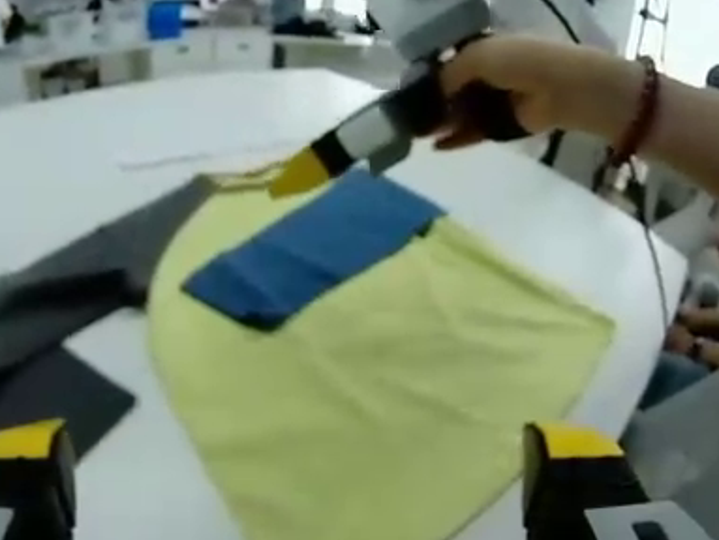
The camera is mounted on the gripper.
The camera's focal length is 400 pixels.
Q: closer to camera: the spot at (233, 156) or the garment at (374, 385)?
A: The garment at (374, 385).
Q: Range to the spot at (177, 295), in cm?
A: Approximately 28.5 centimetres.
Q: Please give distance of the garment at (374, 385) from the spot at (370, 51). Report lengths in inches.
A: Approximately 104.9 inches.
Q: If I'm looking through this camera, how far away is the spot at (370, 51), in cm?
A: Approximately 242.2 centimetres.
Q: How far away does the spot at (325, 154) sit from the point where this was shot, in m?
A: Approximately 0.241 metres.
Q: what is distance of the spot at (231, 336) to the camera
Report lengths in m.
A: Approximately 0.264 metres.
